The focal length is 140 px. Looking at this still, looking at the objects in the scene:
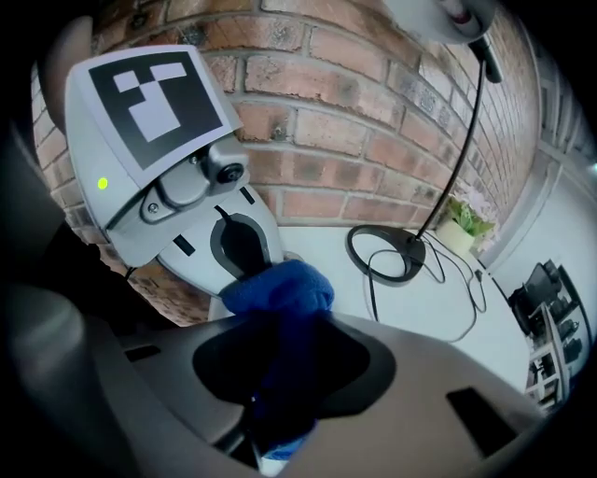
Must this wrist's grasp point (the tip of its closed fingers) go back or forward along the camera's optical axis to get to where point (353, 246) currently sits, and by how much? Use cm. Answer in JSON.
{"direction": "forward", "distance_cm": 12.8}

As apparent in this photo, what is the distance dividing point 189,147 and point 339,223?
0.276 metres

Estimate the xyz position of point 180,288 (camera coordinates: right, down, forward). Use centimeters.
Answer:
(-34.7, 15.4, 33.6)

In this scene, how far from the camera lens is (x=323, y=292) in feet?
0.337

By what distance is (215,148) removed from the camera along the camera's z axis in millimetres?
62

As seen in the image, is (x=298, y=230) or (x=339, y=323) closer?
(x=339, y=323)

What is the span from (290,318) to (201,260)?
7.2cm

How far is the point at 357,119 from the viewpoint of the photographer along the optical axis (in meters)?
0.159

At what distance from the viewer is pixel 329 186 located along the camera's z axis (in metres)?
0.229

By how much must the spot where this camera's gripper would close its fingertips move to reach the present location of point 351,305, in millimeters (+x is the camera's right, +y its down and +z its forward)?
(75, 33, 54)

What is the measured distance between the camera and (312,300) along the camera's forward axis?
9.7cm

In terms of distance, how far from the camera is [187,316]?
475mm

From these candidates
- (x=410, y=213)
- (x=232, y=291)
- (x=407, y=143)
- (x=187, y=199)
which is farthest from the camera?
(x=410, y=213)

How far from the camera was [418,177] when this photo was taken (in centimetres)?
24.2

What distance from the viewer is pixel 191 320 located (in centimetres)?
50.8

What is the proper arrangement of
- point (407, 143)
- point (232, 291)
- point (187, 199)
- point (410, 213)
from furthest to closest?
point (410, 213), point (407, 143), point (232, 291), point (187, 199)

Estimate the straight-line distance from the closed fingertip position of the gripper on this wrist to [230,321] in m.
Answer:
0.048

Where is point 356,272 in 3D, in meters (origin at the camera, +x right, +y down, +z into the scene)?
(0.092, 0.053, 0.203)

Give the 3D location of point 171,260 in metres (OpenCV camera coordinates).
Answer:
(-0.072, 0.013, 0.064)

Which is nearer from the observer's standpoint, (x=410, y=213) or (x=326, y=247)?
(x=326, y=247)

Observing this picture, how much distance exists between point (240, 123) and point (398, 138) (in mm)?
260

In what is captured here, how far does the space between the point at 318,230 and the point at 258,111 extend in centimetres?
21.5

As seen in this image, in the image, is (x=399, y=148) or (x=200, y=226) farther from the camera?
(x=399, y=148)

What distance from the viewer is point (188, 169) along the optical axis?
6.2 centimetres

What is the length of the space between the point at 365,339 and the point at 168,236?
0.376 feet

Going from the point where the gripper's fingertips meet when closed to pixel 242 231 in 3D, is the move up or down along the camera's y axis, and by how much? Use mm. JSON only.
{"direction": "up", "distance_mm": 58}

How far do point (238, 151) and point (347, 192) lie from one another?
21.7 cm
